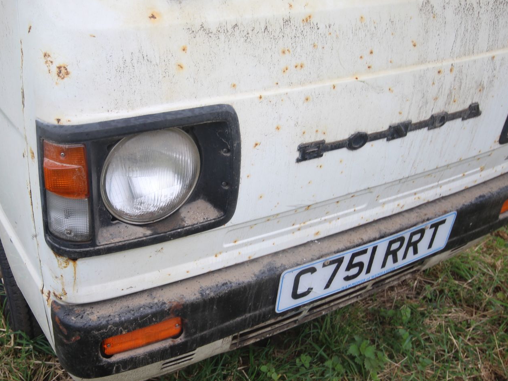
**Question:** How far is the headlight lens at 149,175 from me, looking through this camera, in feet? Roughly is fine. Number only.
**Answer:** 4

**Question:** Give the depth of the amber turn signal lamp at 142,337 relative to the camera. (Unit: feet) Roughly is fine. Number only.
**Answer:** 4

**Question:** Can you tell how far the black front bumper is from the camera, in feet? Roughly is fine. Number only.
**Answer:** 4

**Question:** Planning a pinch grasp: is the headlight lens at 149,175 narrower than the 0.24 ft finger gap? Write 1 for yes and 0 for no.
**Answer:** 0

